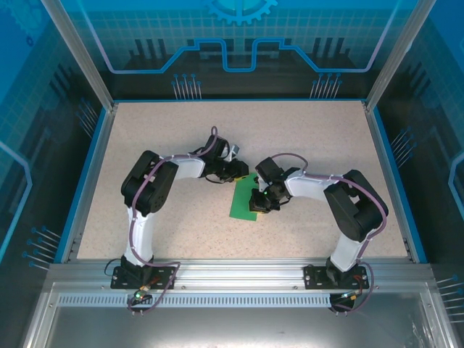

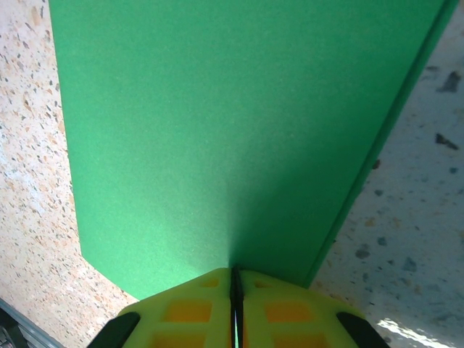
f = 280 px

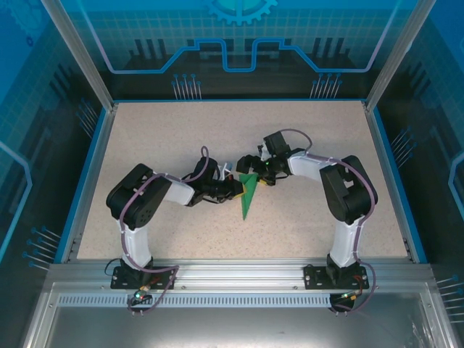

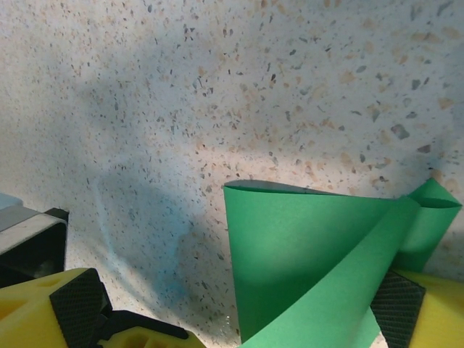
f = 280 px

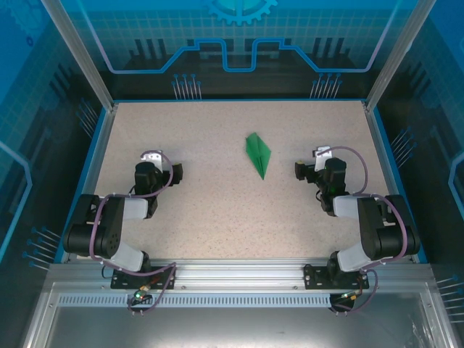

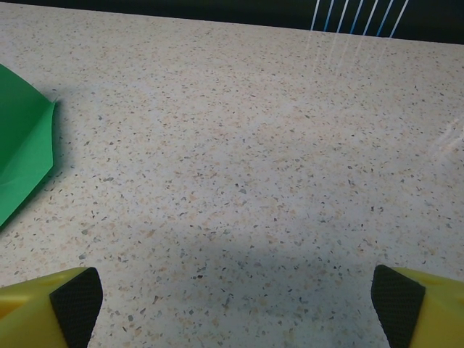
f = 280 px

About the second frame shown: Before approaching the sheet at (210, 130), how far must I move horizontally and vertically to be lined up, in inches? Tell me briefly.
Shift 0.3 inches to the left and 2.0 inches up.
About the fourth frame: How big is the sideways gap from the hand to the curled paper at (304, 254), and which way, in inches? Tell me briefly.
1.0 inches to the right, approximately.
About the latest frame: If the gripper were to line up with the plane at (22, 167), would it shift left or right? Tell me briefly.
left
